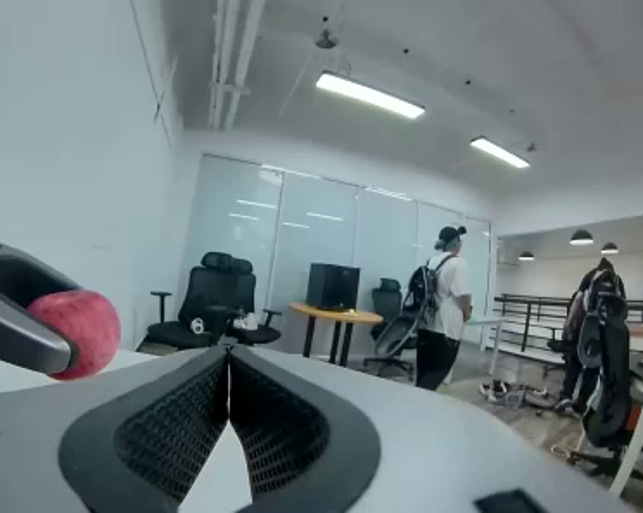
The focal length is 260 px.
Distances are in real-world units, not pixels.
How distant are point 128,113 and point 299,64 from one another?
238.4 centimetres

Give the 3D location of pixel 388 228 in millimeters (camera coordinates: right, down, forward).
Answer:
(933, -370, 3758)

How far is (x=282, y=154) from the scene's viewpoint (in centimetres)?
310.0

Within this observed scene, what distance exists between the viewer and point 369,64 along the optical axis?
2.585 m

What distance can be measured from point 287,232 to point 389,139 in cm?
214.6

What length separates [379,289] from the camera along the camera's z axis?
352.3cm

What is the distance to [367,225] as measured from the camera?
3.616 metres

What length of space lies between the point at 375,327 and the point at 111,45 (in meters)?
3.603

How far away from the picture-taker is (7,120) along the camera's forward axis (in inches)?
9.67

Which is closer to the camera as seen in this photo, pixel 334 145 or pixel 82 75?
pixel 82 75

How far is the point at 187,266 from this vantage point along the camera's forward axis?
266.9cm

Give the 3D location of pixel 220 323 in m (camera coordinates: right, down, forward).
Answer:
(-0.797, 0.575, 2.024)

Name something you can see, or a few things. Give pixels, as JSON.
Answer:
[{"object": "apple", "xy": [82, 332]}]

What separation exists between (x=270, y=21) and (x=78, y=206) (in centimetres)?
254.2

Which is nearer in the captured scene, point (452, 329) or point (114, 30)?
point (114, 30)

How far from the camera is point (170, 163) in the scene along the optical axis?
217.3 centimetres

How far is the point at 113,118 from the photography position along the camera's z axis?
2.587 feet

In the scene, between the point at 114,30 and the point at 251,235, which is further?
the point at 251,235
